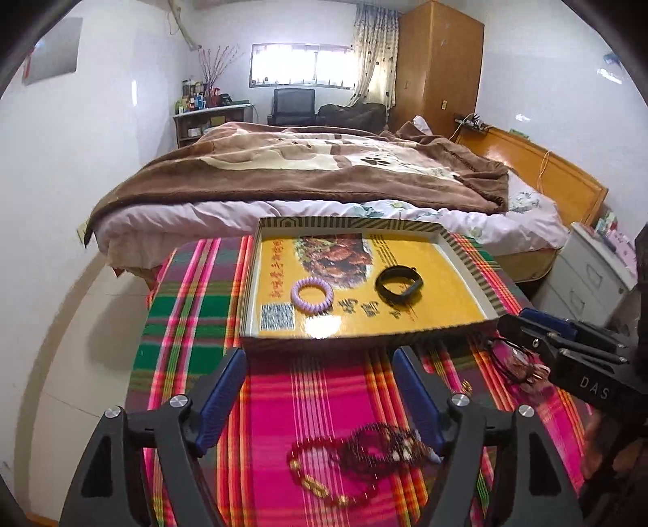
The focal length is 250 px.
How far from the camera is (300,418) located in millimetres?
198

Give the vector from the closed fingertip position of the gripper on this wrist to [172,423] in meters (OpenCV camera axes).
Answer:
(-0.048, 0.011, -0.070)

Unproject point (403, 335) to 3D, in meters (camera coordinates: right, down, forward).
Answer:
(0.084, 0.052, 0.237)

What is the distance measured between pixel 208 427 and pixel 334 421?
0.515ft

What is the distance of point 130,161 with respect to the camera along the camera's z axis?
1221 millimetres

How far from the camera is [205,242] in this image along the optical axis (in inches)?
15.04

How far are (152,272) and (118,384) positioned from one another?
1.575 ft

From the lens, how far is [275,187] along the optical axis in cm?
65.3

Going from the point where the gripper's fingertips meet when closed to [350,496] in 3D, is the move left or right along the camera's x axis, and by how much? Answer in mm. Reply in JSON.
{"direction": "right", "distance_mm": 24}

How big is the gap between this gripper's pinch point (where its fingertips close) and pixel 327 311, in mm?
159

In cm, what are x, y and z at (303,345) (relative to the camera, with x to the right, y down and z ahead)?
(-1.7, 5.9, 23.1)

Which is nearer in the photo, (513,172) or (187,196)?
(187,196)

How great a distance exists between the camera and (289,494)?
144 mm

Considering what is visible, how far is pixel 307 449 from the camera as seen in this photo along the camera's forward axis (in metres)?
0.18

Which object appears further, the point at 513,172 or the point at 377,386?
the point at 513,172

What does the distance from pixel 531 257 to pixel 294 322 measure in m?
1.01

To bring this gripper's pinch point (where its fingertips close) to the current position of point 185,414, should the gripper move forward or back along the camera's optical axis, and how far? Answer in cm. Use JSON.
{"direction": "back", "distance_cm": 6.3}

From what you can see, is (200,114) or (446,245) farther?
(200,114)

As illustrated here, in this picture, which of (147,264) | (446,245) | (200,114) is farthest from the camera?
(200,114)

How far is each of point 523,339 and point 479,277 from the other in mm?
217

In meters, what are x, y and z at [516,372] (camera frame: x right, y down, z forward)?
(0.233, 0.106, 0.214)

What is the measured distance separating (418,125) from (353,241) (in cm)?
189.2

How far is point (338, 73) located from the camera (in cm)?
197.1

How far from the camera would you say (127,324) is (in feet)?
2.68

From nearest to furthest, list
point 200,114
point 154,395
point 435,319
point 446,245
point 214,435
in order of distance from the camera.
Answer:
point 214,435 → point 154,395 → point 435,319 → point 446,245 → point 200,114

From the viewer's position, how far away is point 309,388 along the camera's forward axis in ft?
0.72

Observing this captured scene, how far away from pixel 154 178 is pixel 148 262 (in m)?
0.27
